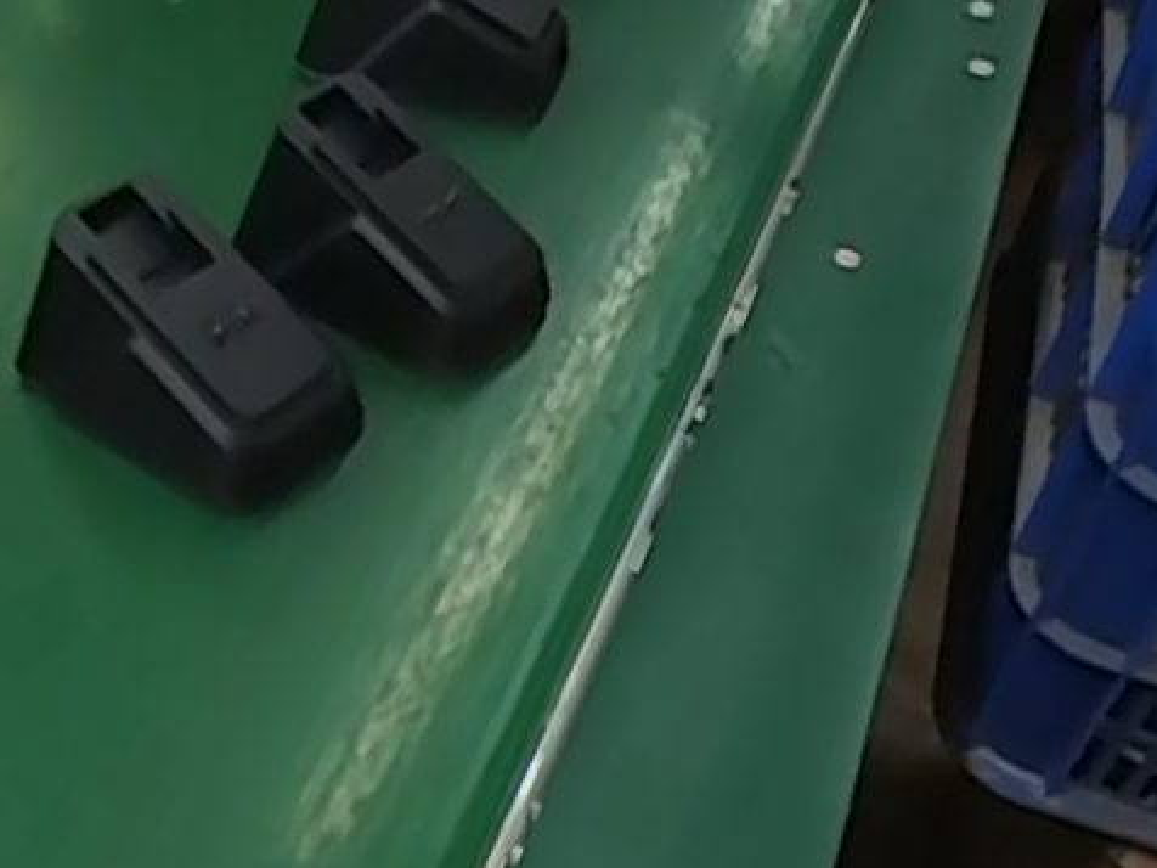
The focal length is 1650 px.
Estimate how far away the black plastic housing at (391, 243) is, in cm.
37.3
